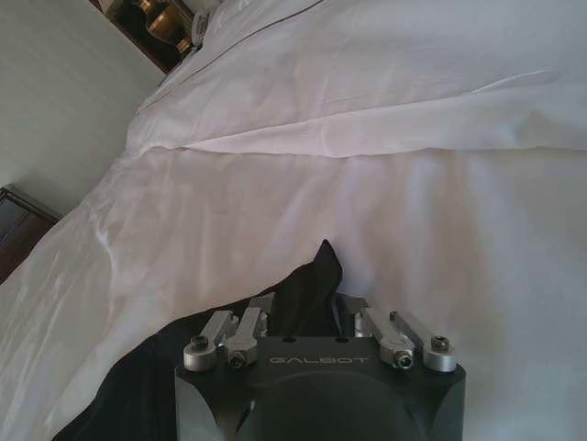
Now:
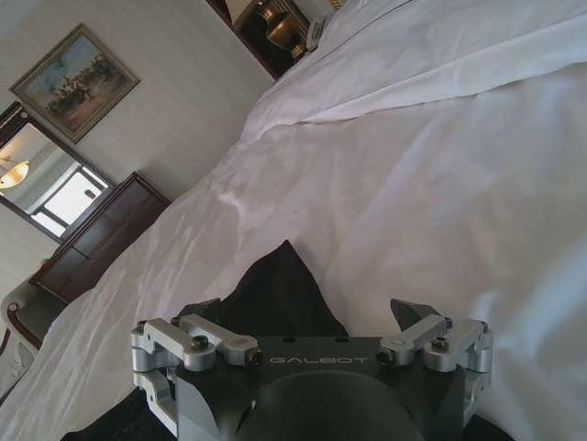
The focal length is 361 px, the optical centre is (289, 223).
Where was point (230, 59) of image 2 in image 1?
[110, 51]
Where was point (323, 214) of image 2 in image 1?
[192, 298]
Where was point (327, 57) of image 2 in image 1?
[202, 72]
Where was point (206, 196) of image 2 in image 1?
[84, 228]
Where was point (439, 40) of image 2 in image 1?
[305, 86]
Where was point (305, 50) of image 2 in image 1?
[191, 45]
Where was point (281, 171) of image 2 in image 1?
[155, 216]
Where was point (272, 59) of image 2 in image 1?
[159, 51]
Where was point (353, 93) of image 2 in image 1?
[226, 127]
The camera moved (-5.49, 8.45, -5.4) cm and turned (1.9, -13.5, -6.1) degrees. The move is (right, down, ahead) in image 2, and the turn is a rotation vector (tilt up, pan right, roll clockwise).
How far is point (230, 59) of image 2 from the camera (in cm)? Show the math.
Same point in image 1: (110, 51)
Lens distortion: small
Without the rotation = (110, 51) rotated by (-1.9, 13.5, 6.1) degrees = (225, 66)
Shift in y = 66 − 59 = 7 px, too small to triangulate
Estimated depth ≈ 339.3 cm
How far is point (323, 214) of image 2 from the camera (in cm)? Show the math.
Same point in image 1: (192, 298)
Lens distortion: small
Without the rotation = (192, 298) rotated by (-1.9, 13.5, 6.1) degrees = (271, 302)
Shift in y = 302 − 214 = 88 px
Pixels from centre = 302 − 223 = 79 px
Depth = (focal length × move down − pixels from centre × move ahead) ÷ shift = (361 × 8.45 − 79 × (-5.4)) ÷ 88 = (3050.45 − (-426.6)) ÷ 88 = 3477.05 ÷ 88 = 39.5 cm
